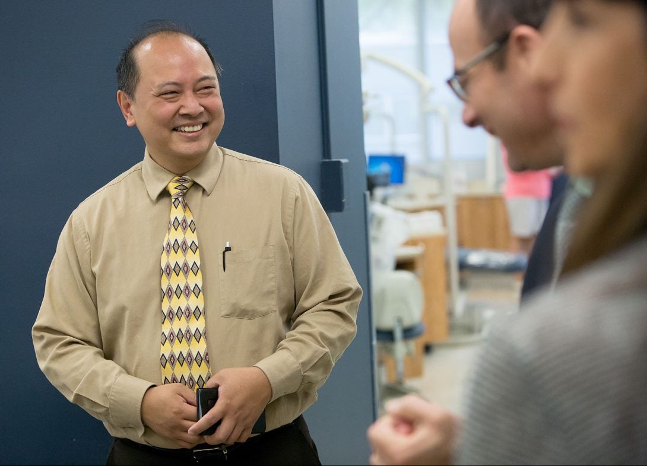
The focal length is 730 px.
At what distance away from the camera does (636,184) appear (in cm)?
55

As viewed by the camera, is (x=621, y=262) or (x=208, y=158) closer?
(x=621, y=262)

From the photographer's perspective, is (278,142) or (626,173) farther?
(278,142)

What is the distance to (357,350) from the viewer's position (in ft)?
9.23

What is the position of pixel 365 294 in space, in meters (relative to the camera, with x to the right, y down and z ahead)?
(0.16, 0.24, 2.81)

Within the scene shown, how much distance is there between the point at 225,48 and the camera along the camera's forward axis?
7.41 feet

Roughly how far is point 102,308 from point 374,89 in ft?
23.1

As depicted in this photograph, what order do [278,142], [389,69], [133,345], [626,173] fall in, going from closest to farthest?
[626,173], [133,345], [278,142], [389,69]

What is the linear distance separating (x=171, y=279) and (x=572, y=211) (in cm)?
109

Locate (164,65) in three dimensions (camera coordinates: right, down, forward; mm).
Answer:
(-397, -417, 1816)

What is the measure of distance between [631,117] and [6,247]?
7.40 feet

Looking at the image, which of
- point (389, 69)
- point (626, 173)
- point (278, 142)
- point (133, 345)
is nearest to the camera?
point (626, 173)

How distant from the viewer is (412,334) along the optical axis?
4.52 metres

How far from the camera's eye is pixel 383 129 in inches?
344

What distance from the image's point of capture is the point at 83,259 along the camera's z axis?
6.01 ft

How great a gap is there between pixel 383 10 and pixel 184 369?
7473mm

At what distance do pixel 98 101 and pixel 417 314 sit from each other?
271cm

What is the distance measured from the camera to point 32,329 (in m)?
1.79

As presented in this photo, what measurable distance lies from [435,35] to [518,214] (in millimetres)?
3405

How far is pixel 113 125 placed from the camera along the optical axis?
7.70 ft

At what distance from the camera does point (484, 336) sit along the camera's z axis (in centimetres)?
61

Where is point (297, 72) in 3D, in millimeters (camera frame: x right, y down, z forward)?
(-85, -526, 2396)
